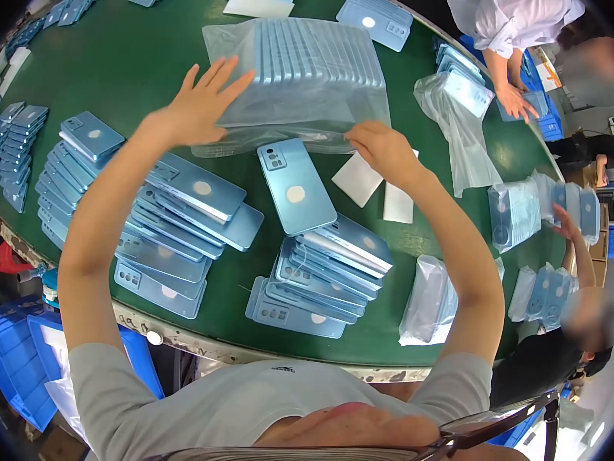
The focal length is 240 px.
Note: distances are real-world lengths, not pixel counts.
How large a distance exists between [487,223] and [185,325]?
76.5 centimetres

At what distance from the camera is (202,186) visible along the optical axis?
1.042ft

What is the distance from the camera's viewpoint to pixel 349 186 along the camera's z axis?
394 millimetres

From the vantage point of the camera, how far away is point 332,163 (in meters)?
0.40

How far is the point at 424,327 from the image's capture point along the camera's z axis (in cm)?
40.1

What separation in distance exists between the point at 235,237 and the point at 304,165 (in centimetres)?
14.9

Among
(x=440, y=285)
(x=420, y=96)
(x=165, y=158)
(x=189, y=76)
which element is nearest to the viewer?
(x=189, y=76)

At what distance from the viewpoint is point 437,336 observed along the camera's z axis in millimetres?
381

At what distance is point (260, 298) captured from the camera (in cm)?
36.2

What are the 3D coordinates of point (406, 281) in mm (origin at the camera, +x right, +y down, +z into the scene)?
(207, 104, 452)

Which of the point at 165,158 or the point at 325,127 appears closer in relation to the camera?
the point at 165,158

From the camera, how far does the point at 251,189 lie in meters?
0.37

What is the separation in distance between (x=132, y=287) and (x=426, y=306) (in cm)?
54.3

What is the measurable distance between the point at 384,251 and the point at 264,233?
0.20 m

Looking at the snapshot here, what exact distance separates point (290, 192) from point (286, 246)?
0.08 m

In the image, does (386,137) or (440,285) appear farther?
(440,285)

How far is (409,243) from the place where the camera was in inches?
17.64

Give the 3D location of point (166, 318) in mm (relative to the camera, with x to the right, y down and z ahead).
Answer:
(-248, 153, 342)

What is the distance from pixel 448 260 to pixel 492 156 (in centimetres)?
51.5

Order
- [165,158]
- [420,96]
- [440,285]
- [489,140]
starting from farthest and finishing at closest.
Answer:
[489,140] > [420,96] > [440,285] > [165,158]

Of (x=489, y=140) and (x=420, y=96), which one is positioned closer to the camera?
(x=420, y=96)

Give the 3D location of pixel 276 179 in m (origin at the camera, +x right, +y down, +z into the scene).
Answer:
(-0.045, -0.076, 0.345)

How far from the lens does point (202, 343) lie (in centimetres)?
35.6
